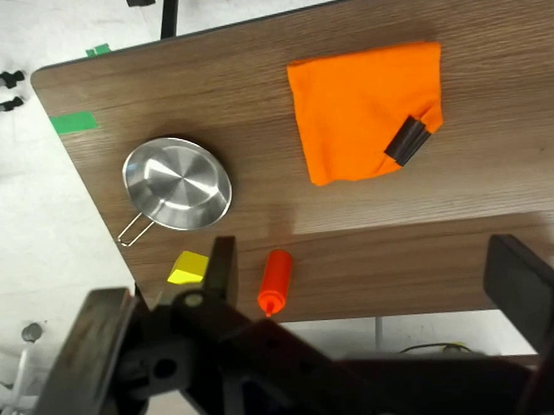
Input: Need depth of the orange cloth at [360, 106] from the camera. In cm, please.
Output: 50.4cm
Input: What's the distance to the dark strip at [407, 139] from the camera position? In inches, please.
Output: 19.8in
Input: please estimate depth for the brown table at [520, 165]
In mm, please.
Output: 529mm
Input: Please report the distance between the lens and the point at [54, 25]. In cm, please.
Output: 134.4cm
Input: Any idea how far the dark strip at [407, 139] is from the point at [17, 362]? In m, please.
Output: 2.595m
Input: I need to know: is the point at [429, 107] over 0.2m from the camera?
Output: yes
